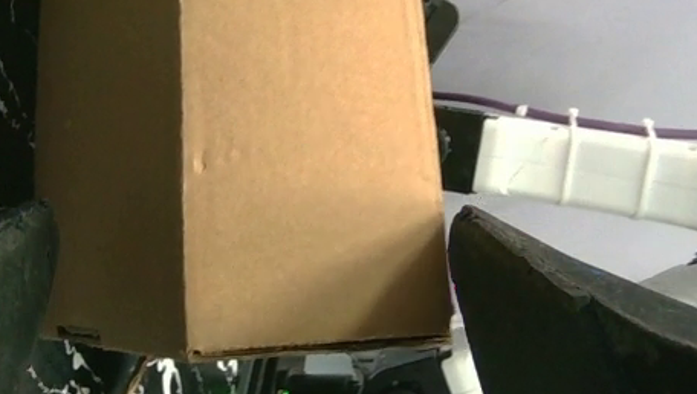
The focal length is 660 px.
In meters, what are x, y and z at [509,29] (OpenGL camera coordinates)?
(0.146, 0.154, -0.617)

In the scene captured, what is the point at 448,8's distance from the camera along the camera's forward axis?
47.5cm

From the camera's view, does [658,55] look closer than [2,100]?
No

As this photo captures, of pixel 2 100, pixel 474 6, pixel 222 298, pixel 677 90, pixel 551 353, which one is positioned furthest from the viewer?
pixel 677 90

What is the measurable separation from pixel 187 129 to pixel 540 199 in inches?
14.68

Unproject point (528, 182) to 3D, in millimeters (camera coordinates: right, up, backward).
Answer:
(119, 11, -464)

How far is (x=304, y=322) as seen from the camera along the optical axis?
0.137m

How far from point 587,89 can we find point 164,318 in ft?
1.957

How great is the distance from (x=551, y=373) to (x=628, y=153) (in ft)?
1.260

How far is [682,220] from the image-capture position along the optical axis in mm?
460

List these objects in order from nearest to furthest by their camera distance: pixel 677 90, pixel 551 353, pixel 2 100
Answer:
pixel 551 353, pixel 2 100, pixel 677 90

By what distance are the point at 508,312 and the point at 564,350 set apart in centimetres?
2.1

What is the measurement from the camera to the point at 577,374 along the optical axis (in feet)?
0.318

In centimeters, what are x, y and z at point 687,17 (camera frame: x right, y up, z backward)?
(29.2, 15.7, -60.1)

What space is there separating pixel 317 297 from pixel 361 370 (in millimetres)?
429

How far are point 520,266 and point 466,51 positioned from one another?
545 millimetres

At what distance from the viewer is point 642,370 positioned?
3.21 inches

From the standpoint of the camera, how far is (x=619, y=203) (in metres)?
0.463

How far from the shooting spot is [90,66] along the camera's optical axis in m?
0.195

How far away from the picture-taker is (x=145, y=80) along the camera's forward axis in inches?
6.02

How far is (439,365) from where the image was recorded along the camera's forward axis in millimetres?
509

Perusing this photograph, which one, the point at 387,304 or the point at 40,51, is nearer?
the point at 387,304

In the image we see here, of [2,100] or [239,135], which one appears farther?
[2,100]
